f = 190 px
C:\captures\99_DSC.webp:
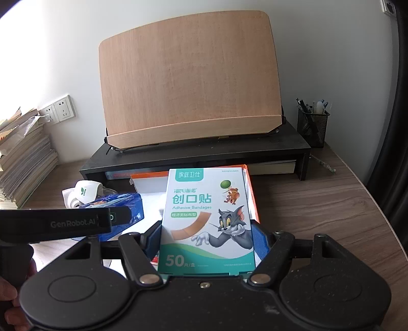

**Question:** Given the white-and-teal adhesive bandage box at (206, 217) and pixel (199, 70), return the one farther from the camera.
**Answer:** Pixel (199, 70)

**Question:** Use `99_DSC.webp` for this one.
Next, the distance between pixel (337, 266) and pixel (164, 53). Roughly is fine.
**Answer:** 17 inches

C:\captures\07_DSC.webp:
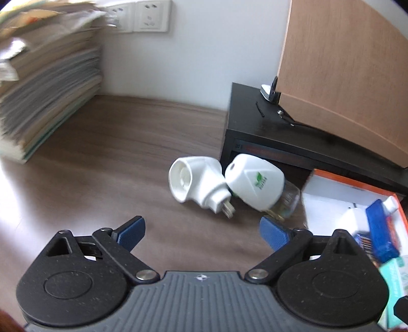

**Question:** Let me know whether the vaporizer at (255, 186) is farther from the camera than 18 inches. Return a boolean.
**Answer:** False

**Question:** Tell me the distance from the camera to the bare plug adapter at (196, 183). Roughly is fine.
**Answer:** 8 inches

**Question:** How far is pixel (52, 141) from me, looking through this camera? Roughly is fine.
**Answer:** 11 inches

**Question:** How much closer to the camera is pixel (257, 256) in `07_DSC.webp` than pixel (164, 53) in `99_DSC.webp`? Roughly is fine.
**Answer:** 5 inches

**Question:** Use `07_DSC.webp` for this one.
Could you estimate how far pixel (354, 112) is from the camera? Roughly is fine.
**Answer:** 9 inches

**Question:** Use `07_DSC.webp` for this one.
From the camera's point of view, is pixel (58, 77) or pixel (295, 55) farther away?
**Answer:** Pixel (58, 77)

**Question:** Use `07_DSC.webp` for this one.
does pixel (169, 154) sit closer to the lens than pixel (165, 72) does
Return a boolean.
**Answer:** True

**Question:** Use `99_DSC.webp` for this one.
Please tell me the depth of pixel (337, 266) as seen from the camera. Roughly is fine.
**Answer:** 2 inches

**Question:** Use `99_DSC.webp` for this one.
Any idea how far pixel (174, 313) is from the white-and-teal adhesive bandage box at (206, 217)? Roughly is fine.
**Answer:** 4 inches

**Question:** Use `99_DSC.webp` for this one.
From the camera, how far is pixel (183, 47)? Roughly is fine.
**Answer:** 13 inches

